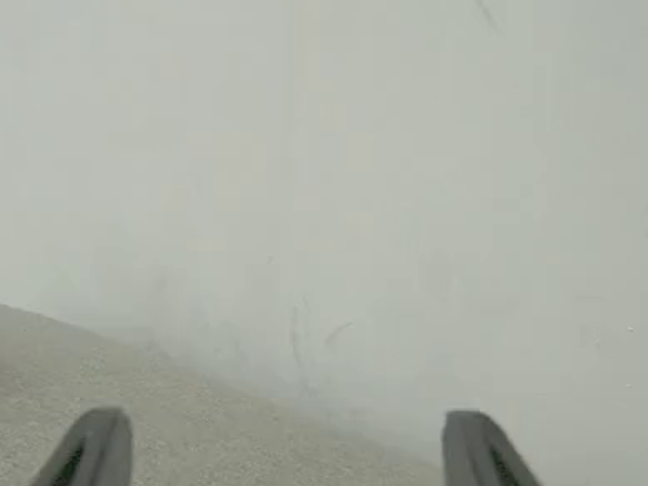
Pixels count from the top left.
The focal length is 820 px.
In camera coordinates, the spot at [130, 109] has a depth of 652mm.
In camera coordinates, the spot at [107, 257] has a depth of 719mm.
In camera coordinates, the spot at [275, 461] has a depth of 418mm.
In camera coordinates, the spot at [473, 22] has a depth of 478mm.
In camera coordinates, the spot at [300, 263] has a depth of 597mm.
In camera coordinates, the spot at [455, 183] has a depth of 510mm.
